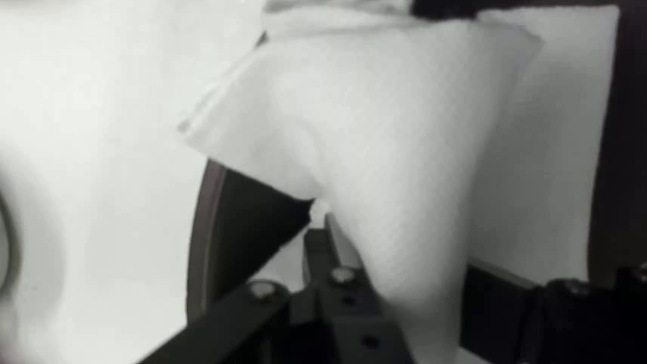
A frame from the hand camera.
Behind the point at column 227, row 303, at a greater camera distance, sits the point at column 70, row 153, by 119 millimeters.
Behind the point at column 369, row 155, at a greater camera distance, sits the point at column 6, row 72, by 99 millimeters.
Behind the point at column 576, row 154, at a greater camera distance, sits the point at column 16, row 188, by 89 millimeters.
The distance between the lens and the point at column 440, row 114 is 125 millimeters.
